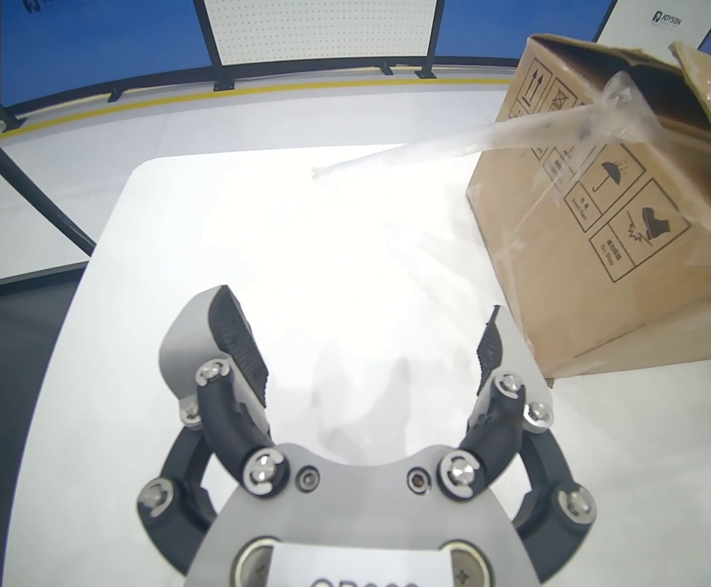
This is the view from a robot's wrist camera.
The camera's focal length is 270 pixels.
Please compare the surface at (90, 127) and the surface at (396, 241) and say which is nearer to the camera.
The surface at (396, 241)
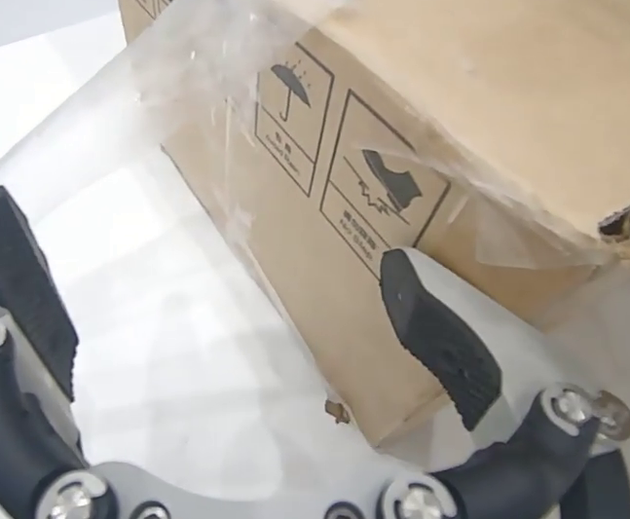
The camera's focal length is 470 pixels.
Please compare the surface at (362, 5) and the surface at (8, 442) and say which is nearer to the camera.
The surface at (8, 442)
